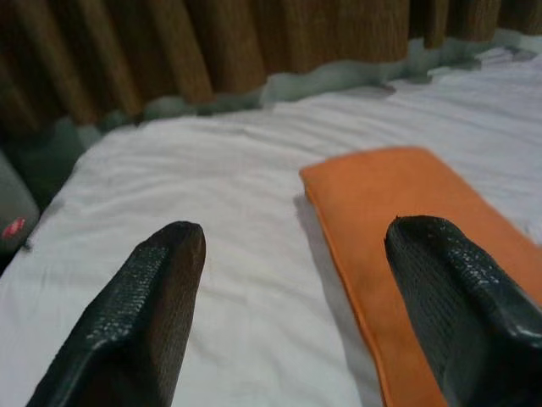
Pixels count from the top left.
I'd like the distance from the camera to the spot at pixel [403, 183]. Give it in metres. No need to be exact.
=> 0.45
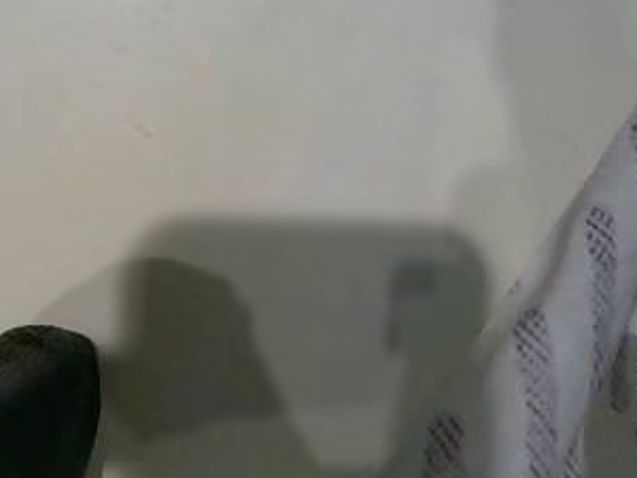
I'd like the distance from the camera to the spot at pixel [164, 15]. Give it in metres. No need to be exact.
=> 0.11
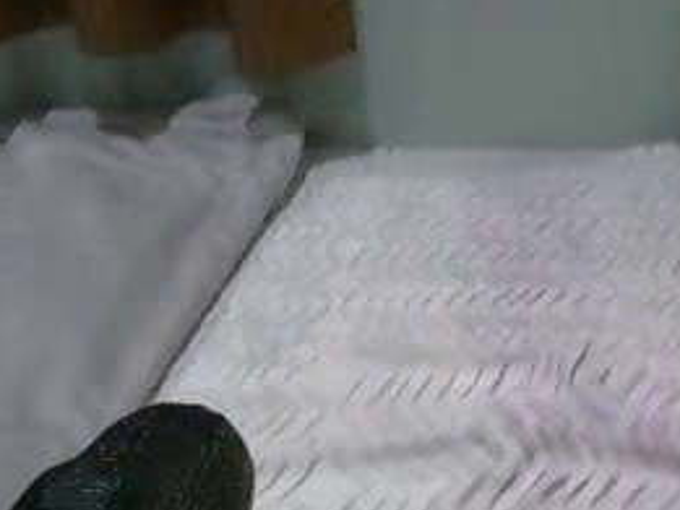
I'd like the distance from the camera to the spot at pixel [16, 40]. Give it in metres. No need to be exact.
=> 1.11
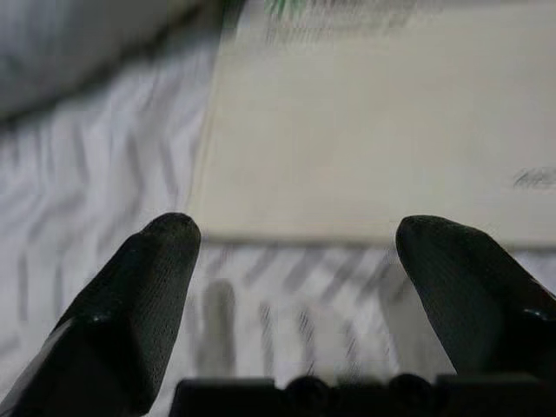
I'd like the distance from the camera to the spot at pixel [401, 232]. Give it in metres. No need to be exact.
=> 0.11
